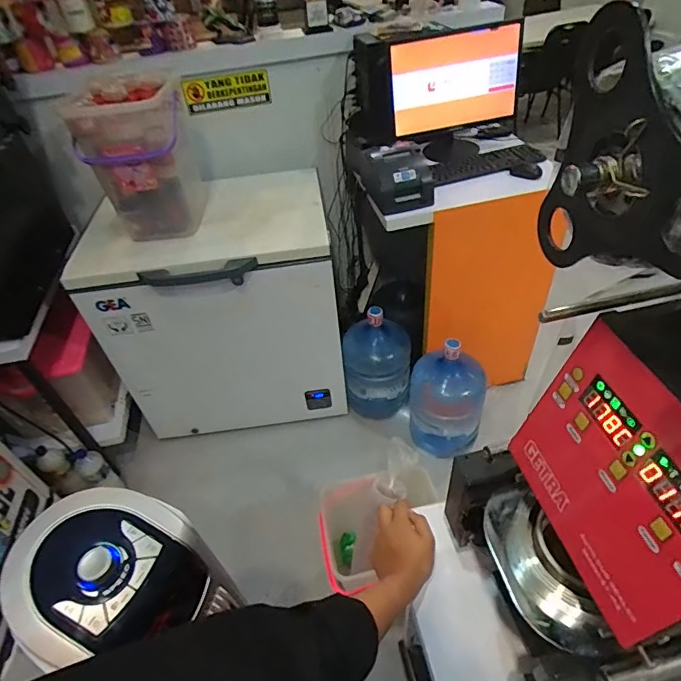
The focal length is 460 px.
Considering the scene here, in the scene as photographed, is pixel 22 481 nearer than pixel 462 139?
Yes

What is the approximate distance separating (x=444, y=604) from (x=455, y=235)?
3.602 feet

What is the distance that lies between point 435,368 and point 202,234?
918 millimetres

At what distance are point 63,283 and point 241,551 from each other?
1.052m

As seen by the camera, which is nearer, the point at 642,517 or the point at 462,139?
the point at 642,517

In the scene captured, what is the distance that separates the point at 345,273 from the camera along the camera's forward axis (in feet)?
6.942

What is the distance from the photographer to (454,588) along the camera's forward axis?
0.610 m

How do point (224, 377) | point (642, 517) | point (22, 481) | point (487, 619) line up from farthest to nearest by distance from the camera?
point (224, 377) → point (22, 481) → point (487, 619) → point (642, 517)

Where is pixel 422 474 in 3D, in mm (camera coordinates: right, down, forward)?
(225, 368, 1250)

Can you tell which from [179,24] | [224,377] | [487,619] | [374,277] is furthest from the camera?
[374,277]

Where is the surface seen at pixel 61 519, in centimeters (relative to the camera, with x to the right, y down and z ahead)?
(-29.5, 18.9, 48.1)

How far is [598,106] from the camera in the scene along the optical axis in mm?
281

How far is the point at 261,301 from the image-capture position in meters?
1.511

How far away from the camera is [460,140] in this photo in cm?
166.8

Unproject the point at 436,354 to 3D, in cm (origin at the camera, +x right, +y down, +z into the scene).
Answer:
(33.8, 5.1, 160.2)

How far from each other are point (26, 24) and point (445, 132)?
4.530 ft

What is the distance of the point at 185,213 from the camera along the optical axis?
1.542m

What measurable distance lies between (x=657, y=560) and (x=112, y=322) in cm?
156.5

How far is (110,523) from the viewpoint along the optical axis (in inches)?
18.98

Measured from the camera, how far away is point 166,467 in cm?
182.8

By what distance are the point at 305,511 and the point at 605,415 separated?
4.713 ft

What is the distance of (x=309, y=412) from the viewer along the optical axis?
6.006ft

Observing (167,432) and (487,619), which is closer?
(487,619)
